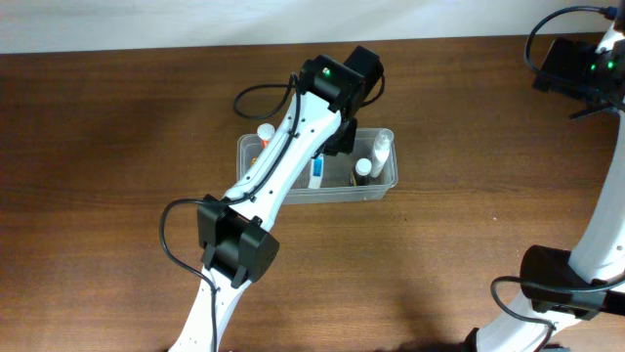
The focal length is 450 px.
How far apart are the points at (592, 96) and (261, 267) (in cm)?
45.4
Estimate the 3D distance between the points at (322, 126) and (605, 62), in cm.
31.6
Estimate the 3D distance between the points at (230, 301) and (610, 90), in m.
0.520
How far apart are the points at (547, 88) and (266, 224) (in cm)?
40.6
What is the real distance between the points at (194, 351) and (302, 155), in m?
0.336
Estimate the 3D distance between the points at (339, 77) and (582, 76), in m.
0.297
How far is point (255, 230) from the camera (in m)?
0.513
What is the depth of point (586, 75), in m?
0.531
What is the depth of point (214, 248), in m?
0.579
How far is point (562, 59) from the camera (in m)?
0.571
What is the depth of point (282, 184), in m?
0.534
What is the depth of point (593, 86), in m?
0.512
